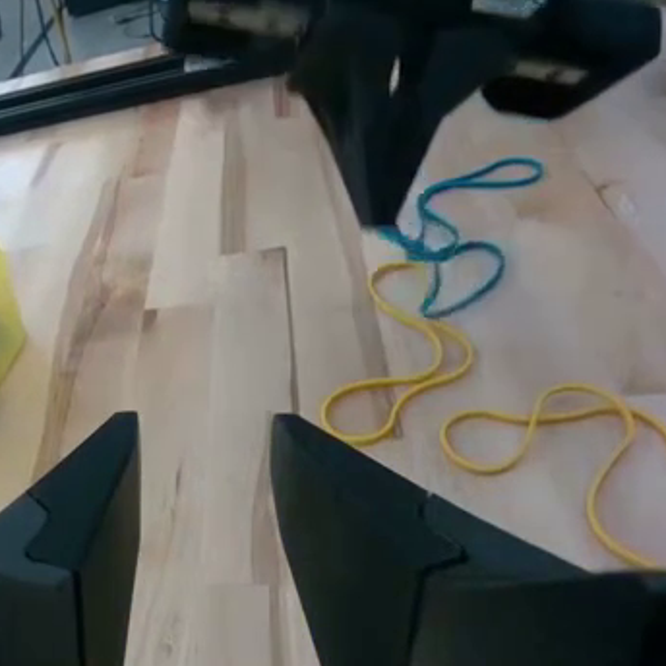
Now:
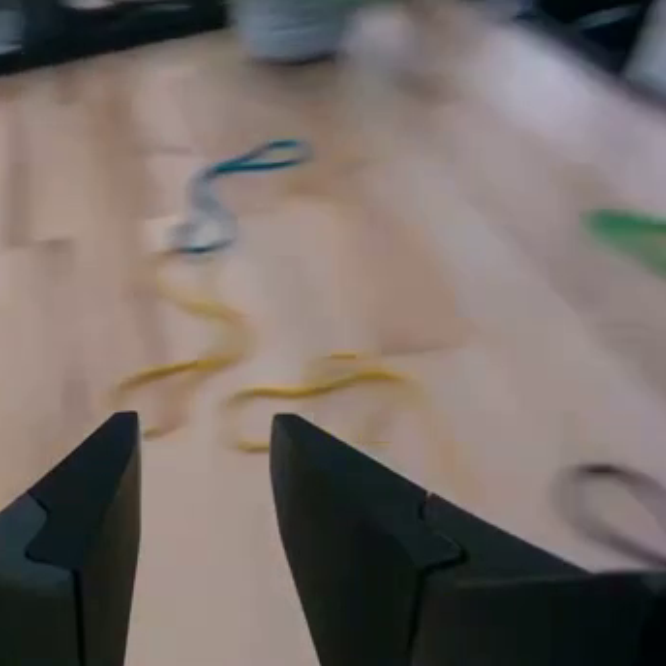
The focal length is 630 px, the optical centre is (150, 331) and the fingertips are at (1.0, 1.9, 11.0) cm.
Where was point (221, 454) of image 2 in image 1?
[433, 467]
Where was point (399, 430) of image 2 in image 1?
[641, 470]
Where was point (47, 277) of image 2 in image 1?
[264, 284]
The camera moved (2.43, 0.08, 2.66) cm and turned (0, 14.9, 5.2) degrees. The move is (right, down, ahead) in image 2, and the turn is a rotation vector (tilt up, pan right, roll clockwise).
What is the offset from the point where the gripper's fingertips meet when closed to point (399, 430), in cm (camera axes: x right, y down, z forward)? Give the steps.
In image 1: (641, 470)
Lens distortion: small, but the point shifts too little to triangulate reliably
Depth ≈ 24.6 cm
Right of the camera = (x - centre x) × depth / focal length = (399 - 150) × 24.6 / 630 = 9.7 cm
Down from the camera = (y - centre y) × depth / focal length = (430 - 331) × 24.6 / 630 = 3.9 cm
Offset = (right, down, depth) - fingertips = (9.7, 3.9, 24.6) - (1.0, 1.9, 11.0) = (8.7, 2.0, 13.6) cm
Between the fingers? no
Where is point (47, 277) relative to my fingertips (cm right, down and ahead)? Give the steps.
In image 1: (264, 284)
Lens distortion: small
Corrected for the turn = (264, 284) rotated by (0, -14.9, -5.2) degrees = (94, 282)
Parallax in x = 94 - 47 = 47 px
Pixels from centre = 94 - 150 = -56 px
Depth = (focal length × move right - pixels from centre × move ahead) / parallax = (630 × 2.43 - (-56) × 2.66) / 47 = (1530.9 - (-148.96)) / 47 = 1679.86 / 47 = 35.7 cm
Right of the camera = (x - centre x) × depth / focal length = (47 - 150) × 35.7 / 630 = -5.8 cm
Down from the camera = (y - centre y) × depth / focal length = (277 - 331) × 35.7 / 630 = -3.1 cm
Offset = (right, down, depth) - fingertips = (-5.8, -3.1, 35.7) - (1.0, 1.9, 11.0) = (-6.8, -5.0, 24.7) cm
Between the fingers? no
